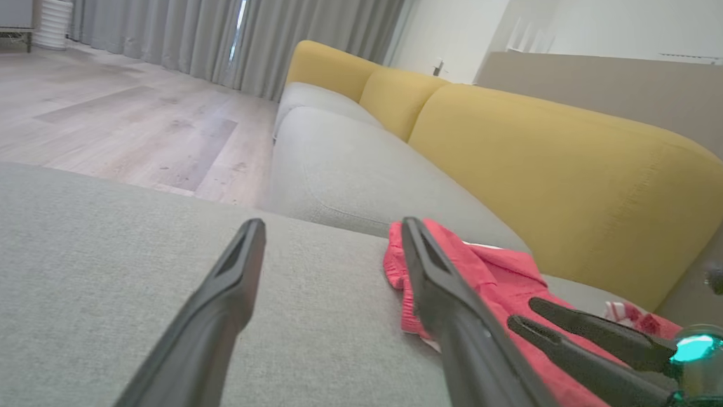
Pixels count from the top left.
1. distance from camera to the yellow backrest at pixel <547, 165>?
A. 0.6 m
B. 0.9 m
B
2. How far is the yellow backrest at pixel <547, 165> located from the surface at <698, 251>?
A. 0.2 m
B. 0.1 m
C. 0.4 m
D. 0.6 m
C
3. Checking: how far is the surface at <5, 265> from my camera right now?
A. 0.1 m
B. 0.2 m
B
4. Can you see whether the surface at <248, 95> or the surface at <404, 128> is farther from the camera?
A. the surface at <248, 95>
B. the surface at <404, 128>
A
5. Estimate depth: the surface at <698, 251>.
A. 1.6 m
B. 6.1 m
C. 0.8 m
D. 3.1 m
C
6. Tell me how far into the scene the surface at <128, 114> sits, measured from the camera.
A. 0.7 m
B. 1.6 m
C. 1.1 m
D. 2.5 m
B
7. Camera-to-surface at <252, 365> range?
0.2 m
